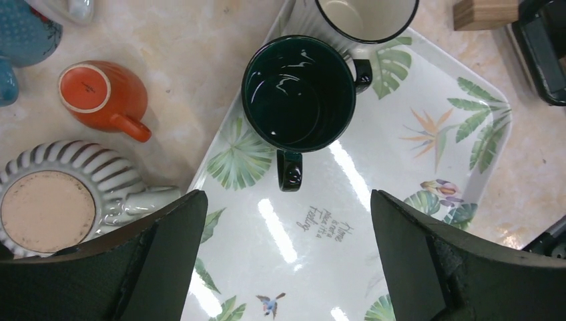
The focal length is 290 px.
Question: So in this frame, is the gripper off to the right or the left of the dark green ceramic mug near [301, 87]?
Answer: Left

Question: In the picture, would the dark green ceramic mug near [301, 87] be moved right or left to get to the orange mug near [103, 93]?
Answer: Left

